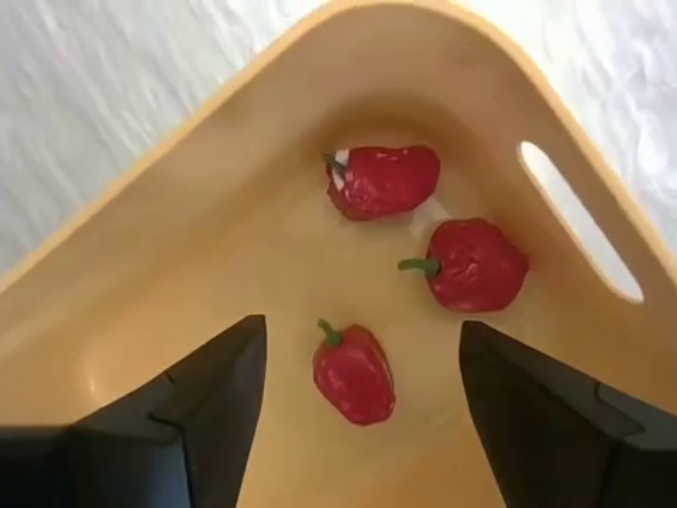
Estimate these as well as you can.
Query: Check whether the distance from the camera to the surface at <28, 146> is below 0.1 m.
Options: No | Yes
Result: No
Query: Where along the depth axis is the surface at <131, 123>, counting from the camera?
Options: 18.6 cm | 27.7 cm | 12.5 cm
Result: 18.6 cm
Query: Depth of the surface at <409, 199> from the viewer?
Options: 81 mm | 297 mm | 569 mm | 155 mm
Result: 155 mm
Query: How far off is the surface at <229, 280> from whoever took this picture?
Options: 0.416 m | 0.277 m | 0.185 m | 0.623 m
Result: 0.185 m
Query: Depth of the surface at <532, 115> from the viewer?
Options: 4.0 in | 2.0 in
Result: 4.0 in
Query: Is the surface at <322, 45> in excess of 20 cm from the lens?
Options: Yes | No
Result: No
